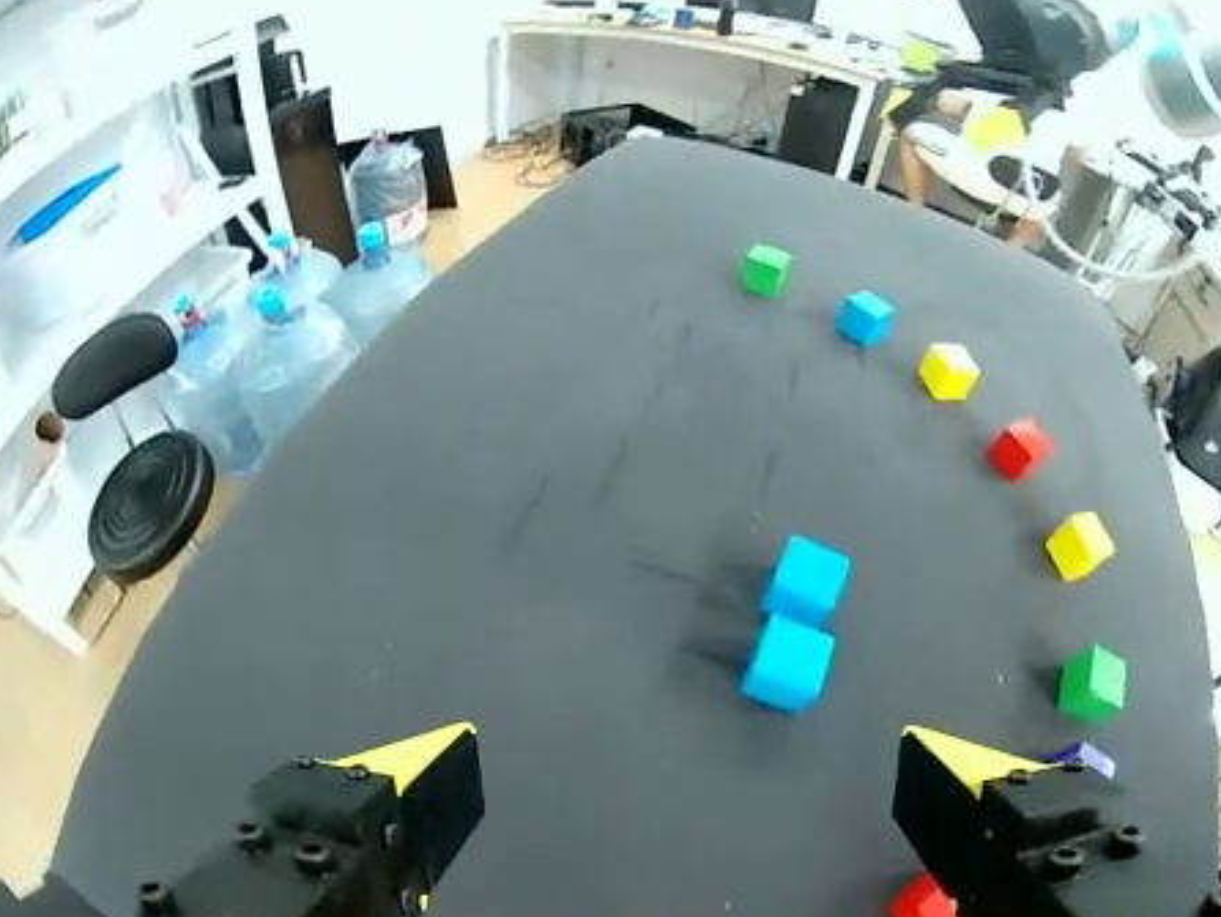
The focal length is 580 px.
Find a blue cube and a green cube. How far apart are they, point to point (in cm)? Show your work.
Blue cube: pixel (789, 663), depth ≈ 23.9 cm
Green cube: pixel (1093, 682), depth ≈ 24.6 cm
Difference across the image ≈ 17.7 cm
Depth difference = 24.6 - 23.9 = 0.7 cm
Total distance = sqrt(difference across the image^2 + depth difference^2) = sqrt(17.7^2 + 0.7^2) = 17.7 cm
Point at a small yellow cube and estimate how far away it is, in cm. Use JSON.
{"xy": [948, 368], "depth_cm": 38.0}
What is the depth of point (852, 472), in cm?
34.6
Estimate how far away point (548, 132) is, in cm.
250.3
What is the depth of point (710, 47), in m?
1.731
